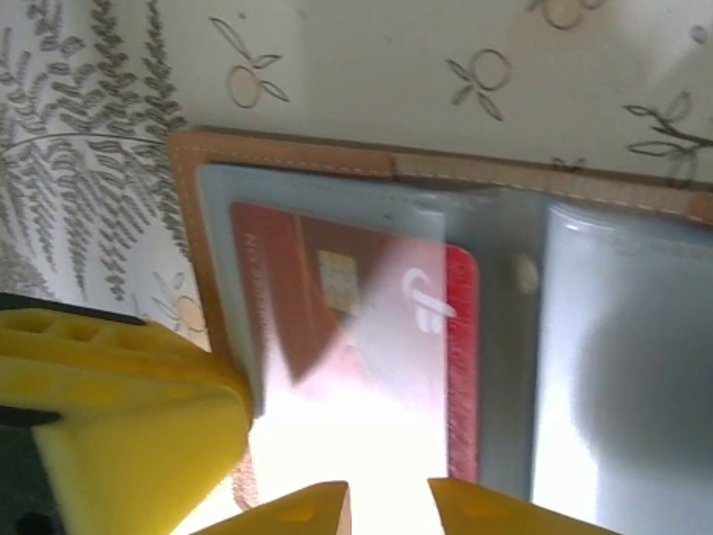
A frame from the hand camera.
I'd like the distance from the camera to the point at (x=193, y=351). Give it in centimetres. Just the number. 14.6
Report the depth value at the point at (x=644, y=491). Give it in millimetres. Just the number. 89
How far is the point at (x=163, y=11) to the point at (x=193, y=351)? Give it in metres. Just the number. 0.074
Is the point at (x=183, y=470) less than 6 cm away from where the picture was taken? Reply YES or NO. NO
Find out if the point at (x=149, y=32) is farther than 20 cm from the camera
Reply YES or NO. NO
